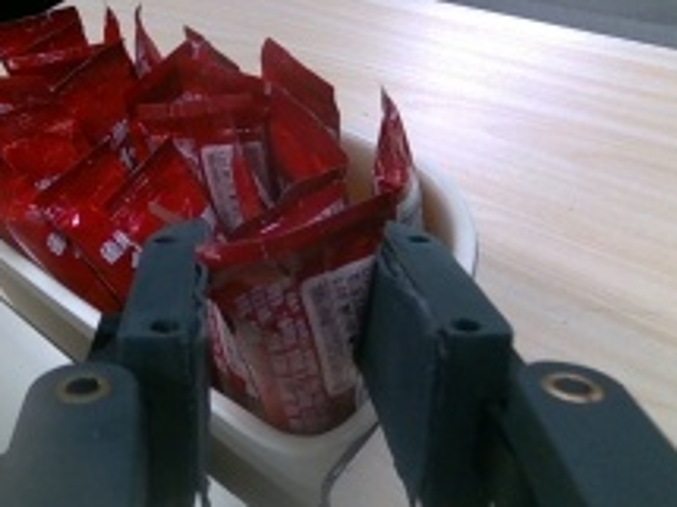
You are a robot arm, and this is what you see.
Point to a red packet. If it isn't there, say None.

<300, 316>

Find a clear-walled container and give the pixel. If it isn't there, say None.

None

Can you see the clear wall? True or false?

False

